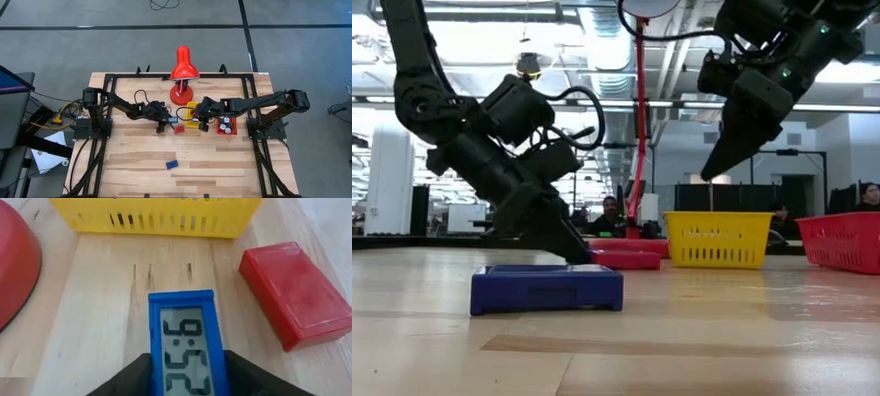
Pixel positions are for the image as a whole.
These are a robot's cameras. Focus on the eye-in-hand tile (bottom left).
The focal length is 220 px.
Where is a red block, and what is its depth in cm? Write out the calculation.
Pixel: (297, 293)
Opposite edges: (271, 245), (325, 341)
Size in pixels = sqrt((325 - 271)^2 + (341 - 245)^2) = 110 px
True size ≈ 5.9 cm
Depth = focal length * true size / size in pixels = 220 * 5.9 / 110 = 11.8 cm
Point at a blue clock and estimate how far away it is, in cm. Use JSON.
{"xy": [188, 353], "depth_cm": 10.0}
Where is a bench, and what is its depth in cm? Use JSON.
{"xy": [100, 327], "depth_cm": 12.1}
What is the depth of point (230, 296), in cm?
12.9
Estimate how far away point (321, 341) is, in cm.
10.9
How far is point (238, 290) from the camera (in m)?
0.130
